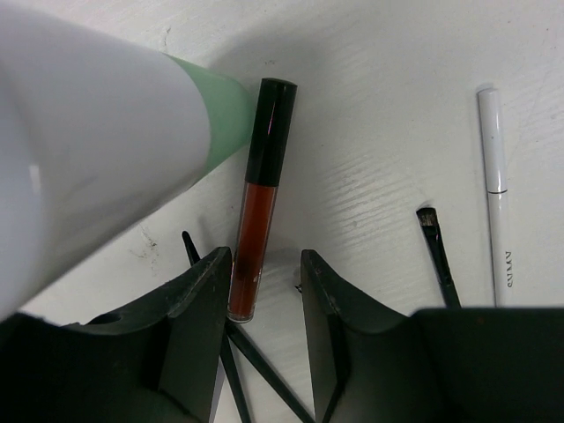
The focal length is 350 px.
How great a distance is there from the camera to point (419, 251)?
151 mm

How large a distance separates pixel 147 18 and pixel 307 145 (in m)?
0.074

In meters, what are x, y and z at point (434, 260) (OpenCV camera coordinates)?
(0.068, 0.019, 0.151)

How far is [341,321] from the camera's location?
7.2 centimetres

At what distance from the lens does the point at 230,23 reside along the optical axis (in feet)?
0.401

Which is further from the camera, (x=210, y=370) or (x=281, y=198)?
(x=281, y=198)

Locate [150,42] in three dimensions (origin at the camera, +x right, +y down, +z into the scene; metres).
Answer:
(-0.047, -0.064, 0.125)

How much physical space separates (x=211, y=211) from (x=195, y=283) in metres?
0.051

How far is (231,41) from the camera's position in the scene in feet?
0.408

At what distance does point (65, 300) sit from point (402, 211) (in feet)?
0.534

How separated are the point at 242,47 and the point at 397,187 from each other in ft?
0.266

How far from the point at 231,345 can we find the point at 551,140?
164mm

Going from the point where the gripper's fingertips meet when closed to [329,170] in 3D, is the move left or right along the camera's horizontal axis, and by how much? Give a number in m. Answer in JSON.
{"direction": "right", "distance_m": 0.026}

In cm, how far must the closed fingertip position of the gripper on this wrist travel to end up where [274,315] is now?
3.5

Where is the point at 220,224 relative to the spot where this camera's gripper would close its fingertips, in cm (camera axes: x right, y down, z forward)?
(-1.9, -1.4, 0.0)

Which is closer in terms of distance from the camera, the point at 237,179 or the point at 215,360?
the point at 215,360

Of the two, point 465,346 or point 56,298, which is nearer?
point 465,346

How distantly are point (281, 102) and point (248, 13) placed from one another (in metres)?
0.035

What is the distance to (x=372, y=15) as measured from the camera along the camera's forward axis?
0.120 m

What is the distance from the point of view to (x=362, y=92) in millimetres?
129

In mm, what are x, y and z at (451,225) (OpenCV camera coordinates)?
(74, 4, 147)

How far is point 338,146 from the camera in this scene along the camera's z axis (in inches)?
5.37

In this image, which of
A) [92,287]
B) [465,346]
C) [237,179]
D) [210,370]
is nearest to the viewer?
[465,346]

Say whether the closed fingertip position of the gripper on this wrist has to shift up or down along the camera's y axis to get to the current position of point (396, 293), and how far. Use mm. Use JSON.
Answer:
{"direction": "down", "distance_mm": 19}

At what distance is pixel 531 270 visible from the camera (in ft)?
0.503

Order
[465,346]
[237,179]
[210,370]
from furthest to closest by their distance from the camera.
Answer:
[237,179] > [210,370] > [465,346]

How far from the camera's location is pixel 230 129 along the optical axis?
10.2cm
